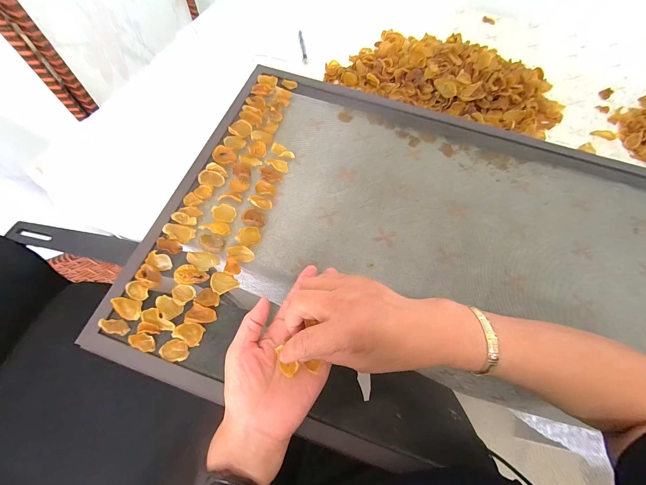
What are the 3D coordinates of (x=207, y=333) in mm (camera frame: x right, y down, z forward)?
(-132, 104, 322)

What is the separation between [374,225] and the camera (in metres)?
0.401

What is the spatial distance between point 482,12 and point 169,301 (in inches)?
35.21

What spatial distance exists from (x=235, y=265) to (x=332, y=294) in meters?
0.177

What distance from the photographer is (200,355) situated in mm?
312

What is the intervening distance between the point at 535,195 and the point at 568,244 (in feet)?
0.292

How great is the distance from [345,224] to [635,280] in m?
0.388

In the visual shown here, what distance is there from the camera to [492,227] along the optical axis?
0.403 metres

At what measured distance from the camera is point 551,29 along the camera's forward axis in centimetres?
64.1

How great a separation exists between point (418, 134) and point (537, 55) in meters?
0.366

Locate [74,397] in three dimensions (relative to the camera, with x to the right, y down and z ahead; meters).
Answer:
(-0.530, 0.329, 0.600)

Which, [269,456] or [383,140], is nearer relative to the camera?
[269,456]

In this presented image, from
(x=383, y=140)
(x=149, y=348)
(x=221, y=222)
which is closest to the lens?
(x=149, y=348)

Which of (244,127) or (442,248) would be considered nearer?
(442,248)

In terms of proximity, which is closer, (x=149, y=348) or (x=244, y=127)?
(x=149, y=348)

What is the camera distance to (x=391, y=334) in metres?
0.214

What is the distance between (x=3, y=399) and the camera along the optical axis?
0.563 metres

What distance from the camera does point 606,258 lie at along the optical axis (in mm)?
388

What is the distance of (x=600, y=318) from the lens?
1.133 ft

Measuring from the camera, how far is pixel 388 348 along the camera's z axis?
21.1 centimetres

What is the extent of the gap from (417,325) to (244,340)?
0.156 meters

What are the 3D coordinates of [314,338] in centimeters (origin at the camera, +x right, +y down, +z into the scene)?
(-0.6, 7.3, 21.4)

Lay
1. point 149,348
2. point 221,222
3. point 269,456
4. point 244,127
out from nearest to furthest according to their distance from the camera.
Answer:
point 269,456 → point 149,348 → point 221,222 → point 244,127
